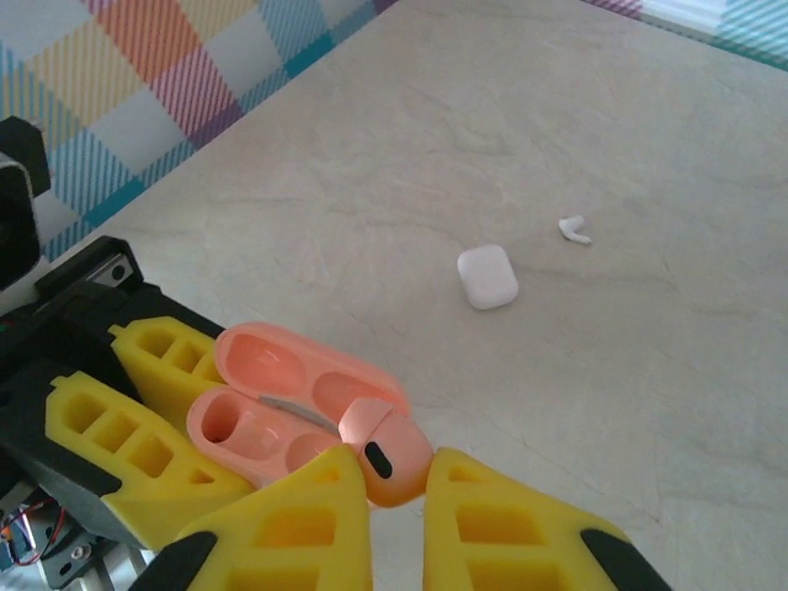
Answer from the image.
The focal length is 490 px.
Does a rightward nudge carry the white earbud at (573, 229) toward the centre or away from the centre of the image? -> Away from the centre.
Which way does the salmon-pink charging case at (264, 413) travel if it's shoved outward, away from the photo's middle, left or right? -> Left.
